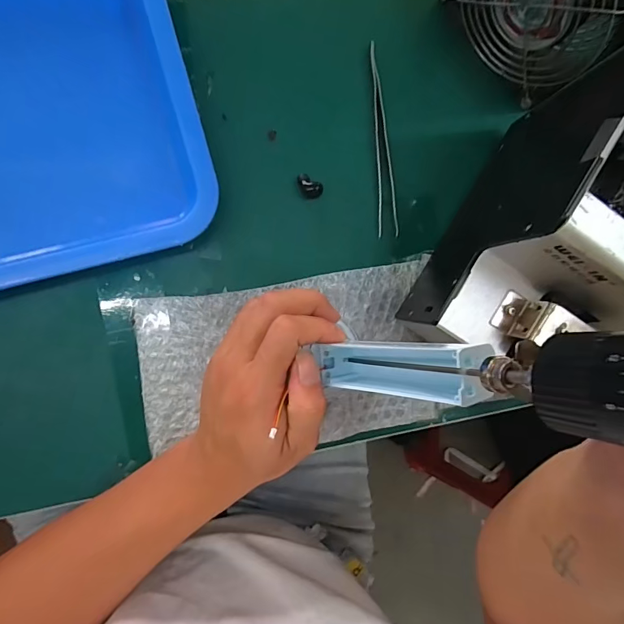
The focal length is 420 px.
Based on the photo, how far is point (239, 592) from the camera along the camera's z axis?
31.4cm

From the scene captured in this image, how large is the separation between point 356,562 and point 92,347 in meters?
0.365

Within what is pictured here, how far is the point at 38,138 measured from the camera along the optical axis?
380mm

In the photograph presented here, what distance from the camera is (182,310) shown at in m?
0.304

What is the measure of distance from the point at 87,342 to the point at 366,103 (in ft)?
0.909

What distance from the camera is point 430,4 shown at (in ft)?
1.092

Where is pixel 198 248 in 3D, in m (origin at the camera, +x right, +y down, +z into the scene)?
(-0.083, -0.047, 0.311)

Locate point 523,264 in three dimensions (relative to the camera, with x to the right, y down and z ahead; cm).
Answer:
(13.2, -2.9, 26.3)

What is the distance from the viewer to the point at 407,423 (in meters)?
0.334

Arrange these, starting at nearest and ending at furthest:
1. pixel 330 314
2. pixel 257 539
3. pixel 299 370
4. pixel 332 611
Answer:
1. pixel 299 370
2. pixel 330 314
3. pixel 332 611
4. pixel 257 539

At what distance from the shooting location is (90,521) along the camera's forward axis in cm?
26.9

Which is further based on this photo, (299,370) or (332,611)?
(332,611)

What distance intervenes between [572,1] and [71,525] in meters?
0.456

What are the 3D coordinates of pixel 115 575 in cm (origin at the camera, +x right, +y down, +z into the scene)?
(-12.3, 16.4, 26.3)

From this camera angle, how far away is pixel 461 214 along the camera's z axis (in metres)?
0.327

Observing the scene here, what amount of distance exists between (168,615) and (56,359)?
0.191 meters

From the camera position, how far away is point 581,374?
0.123m

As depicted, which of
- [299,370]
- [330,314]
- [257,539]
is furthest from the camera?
[257,539]

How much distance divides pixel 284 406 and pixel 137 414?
0.128 m

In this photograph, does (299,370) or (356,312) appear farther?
(356,312)

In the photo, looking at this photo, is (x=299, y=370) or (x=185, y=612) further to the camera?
(x=185, y=612)

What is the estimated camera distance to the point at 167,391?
1.005 ft

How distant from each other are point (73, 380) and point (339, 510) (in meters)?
0.320
